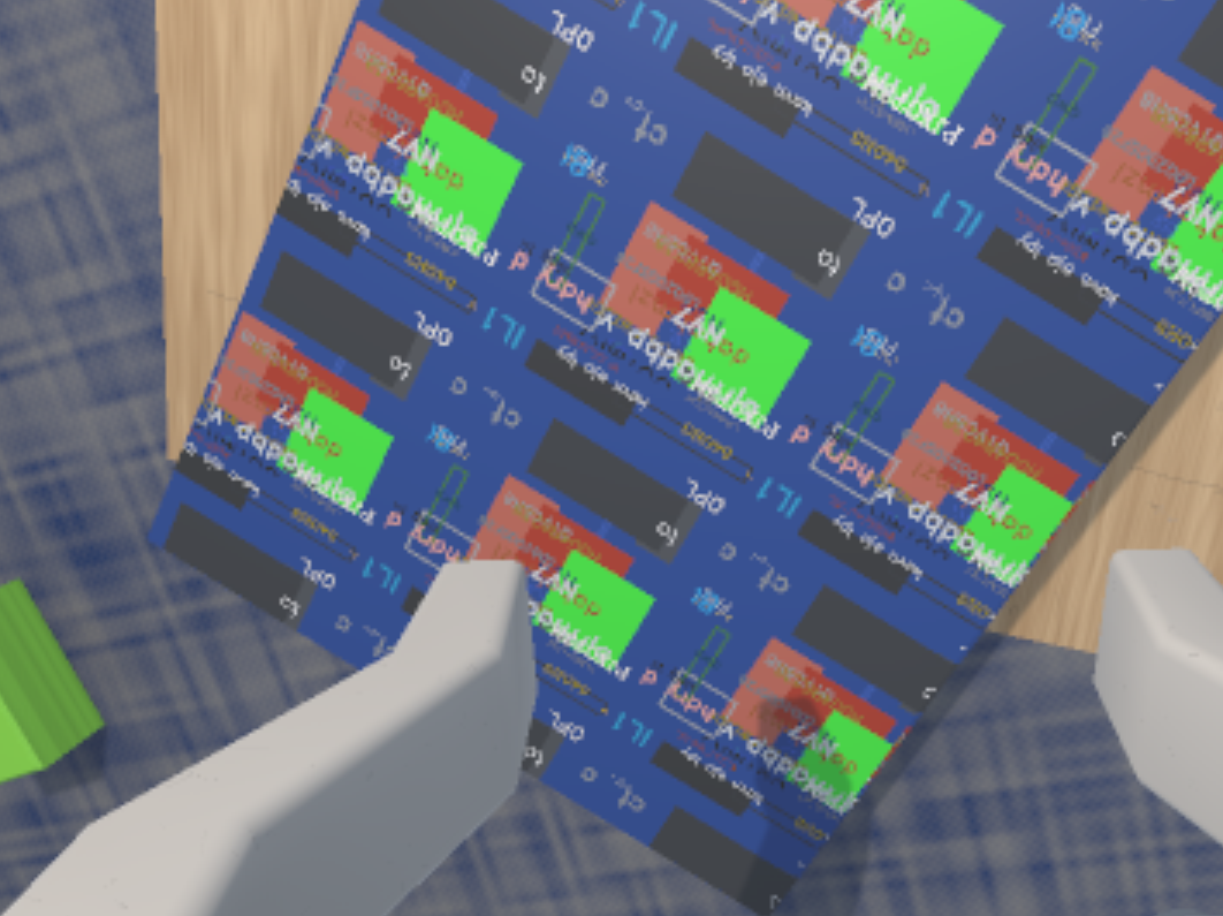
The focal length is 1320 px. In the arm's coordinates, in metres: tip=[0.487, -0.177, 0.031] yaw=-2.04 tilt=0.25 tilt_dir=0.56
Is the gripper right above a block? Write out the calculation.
Block: pixel (1, 682)
Going straight down, the gripper lands at: (895, 401)
Gap right in the image ≈ -0.206 m
Gap up in the image ≈ -0.075 m
Image right, in the arm's axes = (cos(yaw), sin(yaw)) = (cos(-2.04), sin(-2.04)) = (-0.452, -0.892)
Image up, in the arm's axes = (-sin(yaw), cos(yaw)) = (0.892, -0.452)
Move = gap right × image right + gap up × image up = -0.206 × (-0.452, -0.892) + (-0.075) × (0.892, -0.452) = (0.026, 0.218) m
New position = tip + move = (0.487, -0.177) + (0.026, 0.218) = (0.513, 0.041) m
Length of the move = √(0.026² + 0.218²) = 0.220 m
Lined up (within 0.02 m)? 0.220 ≥ 0.02, so no
